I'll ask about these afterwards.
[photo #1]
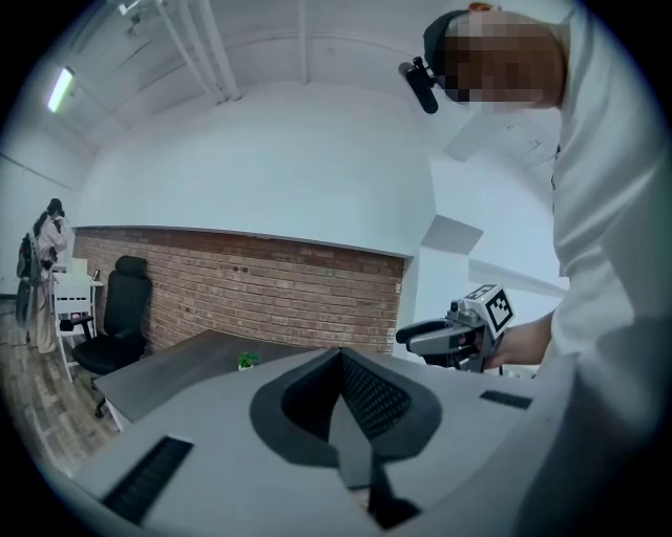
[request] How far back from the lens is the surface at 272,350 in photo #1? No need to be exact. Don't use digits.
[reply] eight hundred twenty-nine millimetres
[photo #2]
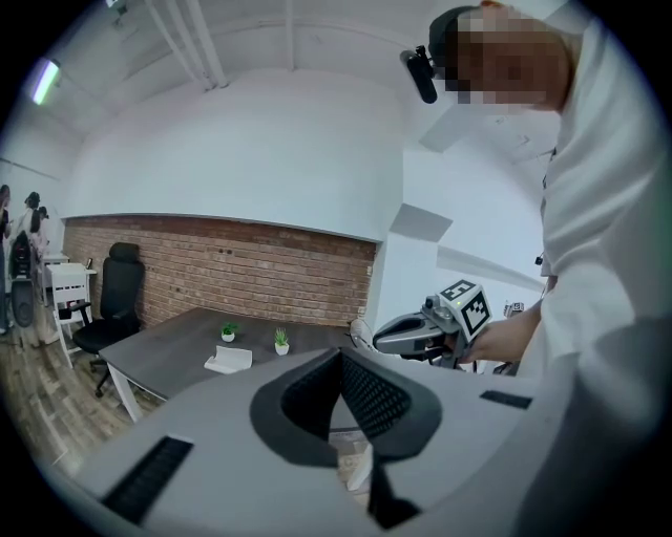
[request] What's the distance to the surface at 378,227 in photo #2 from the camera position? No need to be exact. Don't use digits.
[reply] one thousand twenty-six millimetres
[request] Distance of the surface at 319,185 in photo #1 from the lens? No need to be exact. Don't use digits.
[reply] nine hundred six millimetres
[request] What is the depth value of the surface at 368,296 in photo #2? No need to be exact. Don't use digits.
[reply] one thousand one hundred eighty millimetres
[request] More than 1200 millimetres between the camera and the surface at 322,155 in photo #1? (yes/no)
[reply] no
